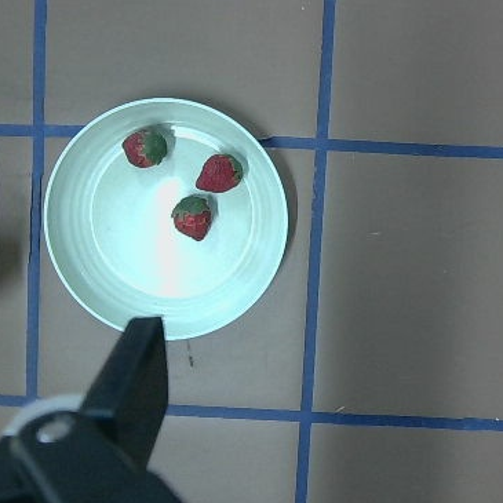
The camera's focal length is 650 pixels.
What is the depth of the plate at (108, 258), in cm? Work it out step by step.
Actual size ≈ 20.1 cm
Opposite edges: (44, 193), (286, 242)
Size in pixels = √((286 - 44)² + (242 - 193)²) = 247 px
Depth = focal length · actual size / size in pixels = 650 · 20.1 / 247 = 52.9 cm
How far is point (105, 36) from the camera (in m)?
0.541
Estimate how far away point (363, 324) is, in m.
0.557
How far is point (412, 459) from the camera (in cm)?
56.5
